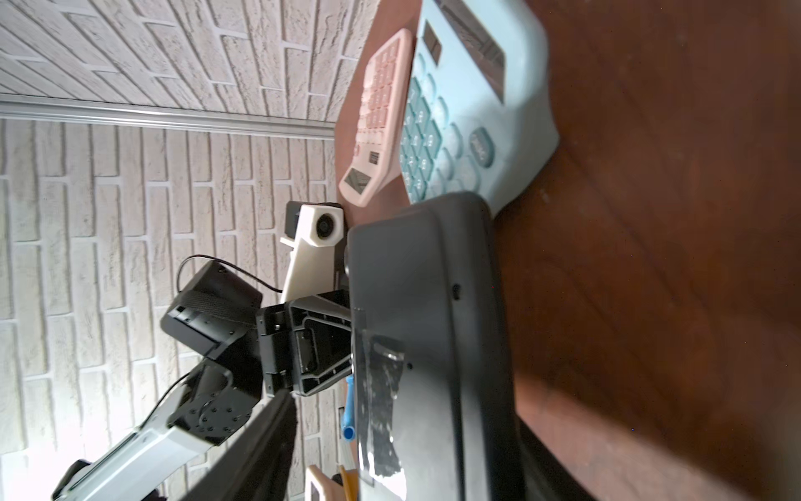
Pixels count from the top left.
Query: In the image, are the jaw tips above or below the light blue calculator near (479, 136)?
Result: below
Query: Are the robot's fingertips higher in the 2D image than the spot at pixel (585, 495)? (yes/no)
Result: yes
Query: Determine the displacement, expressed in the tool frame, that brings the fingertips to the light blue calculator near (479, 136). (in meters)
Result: right by 0.035 m, up by 0.074 m and forward by 0.054 m
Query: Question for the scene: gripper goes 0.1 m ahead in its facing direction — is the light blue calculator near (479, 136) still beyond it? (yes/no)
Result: no
